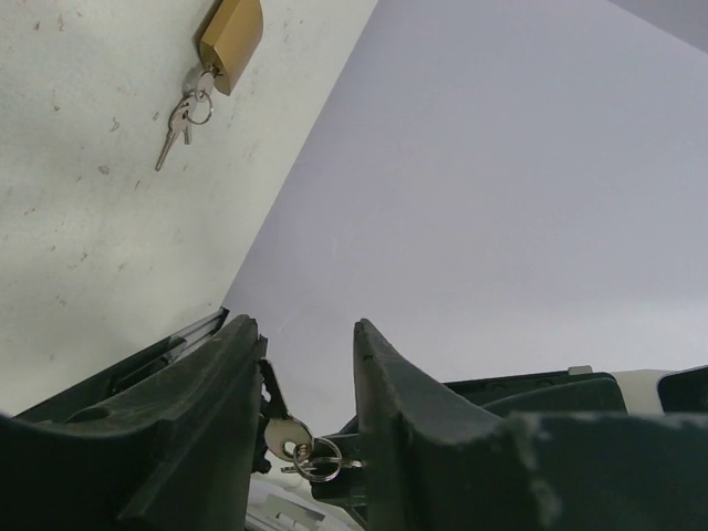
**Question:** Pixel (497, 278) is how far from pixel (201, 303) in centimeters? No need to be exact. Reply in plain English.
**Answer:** About 49 cm apart.

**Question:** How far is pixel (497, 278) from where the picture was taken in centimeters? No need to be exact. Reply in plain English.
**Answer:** That's 82 cm.

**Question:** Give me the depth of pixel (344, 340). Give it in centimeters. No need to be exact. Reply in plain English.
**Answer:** I'd say 80 cm.

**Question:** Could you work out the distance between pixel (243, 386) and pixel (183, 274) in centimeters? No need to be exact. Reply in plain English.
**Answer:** Best guess: 37 cm.

